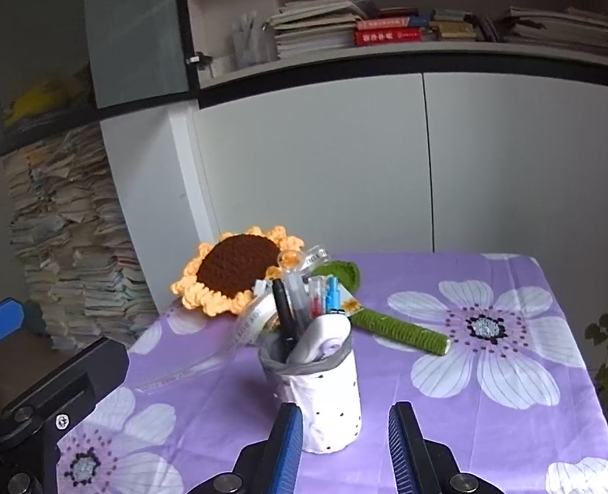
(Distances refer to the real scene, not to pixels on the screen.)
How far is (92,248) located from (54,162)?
0.343 metres

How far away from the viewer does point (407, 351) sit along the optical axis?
14.97 inches

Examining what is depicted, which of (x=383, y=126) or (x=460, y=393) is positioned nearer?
(x=460, y=393)

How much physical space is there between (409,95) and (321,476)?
2.223ft

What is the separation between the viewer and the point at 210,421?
1.095 ft

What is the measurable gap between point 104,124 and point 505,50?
92.6 centimetres

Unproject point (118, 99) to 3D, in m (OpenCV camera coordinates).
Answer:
(-0.355, -0.294, 0.612)

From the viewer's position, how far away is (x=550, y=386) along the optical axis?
283 mm

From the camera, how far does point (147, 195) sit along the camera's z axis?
0.879 m

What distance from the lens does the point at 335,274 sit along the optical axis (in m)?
0.525

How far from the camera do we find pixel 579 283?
2.333 ft

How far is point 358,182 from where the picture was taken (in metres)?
0.790

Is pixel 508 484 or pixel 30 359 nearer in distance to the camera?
pixel 508 484

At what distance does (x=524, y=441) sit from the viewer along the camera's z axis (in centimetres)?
23.8

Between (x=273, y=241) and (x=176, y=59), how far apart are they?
52.3 cm

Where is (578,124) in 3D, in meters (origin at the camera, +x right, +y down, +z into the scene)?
(0.542, -0.284, 0.586)

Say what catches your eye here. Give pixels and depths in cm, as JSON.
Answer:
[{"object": "cup", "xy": [317, 393], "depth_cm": 25.0}]

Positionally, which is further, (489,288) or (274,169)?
(274,169)
